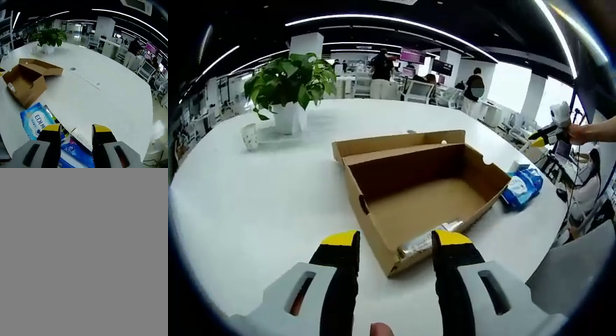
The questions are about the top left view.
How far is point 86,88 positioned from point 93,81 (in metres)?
0.084

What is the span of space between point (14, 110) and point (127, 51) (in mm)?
3011

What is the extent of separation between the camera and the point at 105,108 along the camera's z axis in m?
0.332

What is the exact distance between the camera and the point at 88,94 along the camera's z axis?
0.379m

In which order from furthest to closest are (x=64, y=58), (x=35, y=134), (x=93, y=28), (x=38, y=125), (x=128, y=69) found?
(x=93, y=28)
(x=128, y=69)
(x=64, y=58)
(x=38, y=125)
(x=35, y=134)

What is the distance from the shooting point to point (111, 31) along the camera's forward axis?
378.6cm

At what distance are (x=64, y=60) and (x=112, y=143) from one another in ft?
2.183

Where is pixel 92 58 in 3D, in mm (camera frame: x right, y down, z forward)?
(94, -269, 752)

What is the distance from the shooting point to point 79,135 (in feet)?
0.568

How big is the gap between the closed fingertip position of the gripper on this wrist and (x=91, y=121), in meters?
0.175

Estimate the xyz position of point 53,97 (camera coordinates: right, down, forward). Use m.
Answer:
(-0.143, 0.064, 0.322)

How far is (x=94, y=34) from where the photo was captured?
427.7 centimetres

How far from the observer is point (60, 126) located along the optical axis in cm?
8.8

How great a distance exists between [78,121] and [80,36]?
5.629 meters

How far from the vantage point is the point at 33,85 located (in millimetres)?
252

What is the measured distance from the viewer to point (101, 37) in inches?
163.91

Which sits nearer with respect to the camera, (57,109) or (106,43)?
(57,109)

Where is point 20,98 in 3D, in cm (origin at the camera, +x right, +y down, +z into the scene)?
(-23.1, 4.9, 19.5)

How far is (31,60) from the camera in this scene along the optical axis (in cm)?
45.2

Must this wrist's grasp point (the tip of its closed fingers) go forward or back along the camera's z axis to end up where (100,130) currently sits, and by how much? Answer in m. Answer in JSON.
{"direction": "back", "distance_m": 0.040}

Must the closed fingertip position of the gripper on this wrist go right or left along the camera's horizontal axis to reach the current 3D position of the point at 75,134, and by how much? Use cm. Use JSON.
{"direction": "left", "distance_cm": 2.0}

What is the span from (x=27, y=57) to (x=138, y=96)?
3.642 feet

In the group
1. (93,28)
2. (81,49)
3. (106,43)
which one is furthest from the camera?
(93,28)

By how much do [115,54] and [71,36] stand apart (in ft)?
11.889

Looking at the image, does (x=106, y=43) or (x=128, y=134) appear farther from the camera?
(x=106, y=43)

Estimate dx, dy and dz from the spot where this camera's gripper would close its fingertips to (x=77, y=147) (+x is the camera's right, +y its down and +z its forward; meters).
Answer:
(-0.013, 0.111, 0.028)

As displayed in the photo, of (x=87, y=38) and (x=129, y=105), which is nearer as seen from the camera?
(x=129, y=105)
